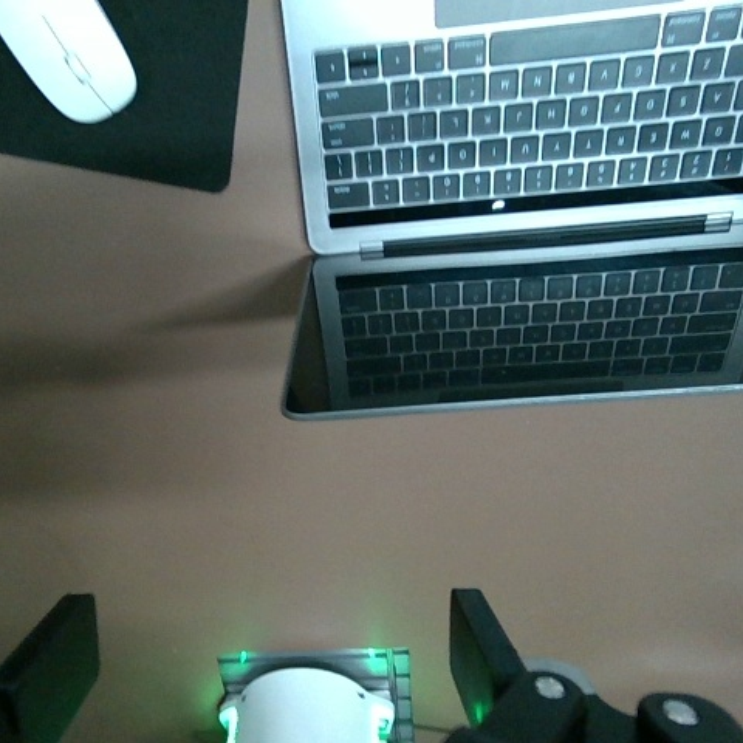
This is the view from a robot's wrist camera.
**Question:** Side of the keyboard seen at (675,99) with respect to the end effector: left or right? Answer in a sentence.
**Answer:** In this image, the keyboard seen at (675,99) sits on the gripper's right.

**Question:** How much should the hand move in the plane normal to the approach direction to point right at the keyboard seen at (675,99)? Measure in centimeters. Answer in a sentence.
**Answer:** The in-plane displacement from the gripper axis to the keyboard seen at (675,99) amounts to 21.9 centimeters to the right and 20.7 centimeters up.

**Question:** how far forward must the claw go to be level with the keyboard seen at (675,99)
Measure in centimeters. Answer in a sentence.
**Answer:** The forward distance from the fingertips along the tool axis to the keyboard seen at (675,99) is 20.0 centimeters.

